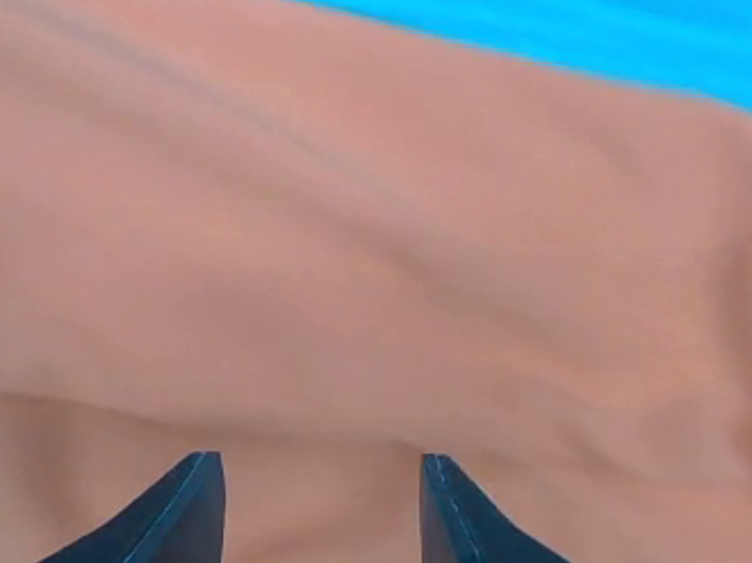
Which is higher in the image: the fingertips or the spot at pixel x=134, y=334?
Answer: In the image, the spot at pixel x=134, y=334 appears higher than the fingertips.
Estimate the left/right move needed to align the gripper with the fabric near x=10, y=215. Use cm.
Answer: 7.6 centimetres left to line up with the fabric near x=10, y=215.
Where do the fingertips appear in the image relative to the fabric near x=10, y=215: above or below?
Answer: In the image, the fingertips are below the fabric near x=10, y=215.
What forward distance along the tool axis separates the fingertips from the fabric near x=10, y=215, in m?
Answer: Approximately 0.081 metres.
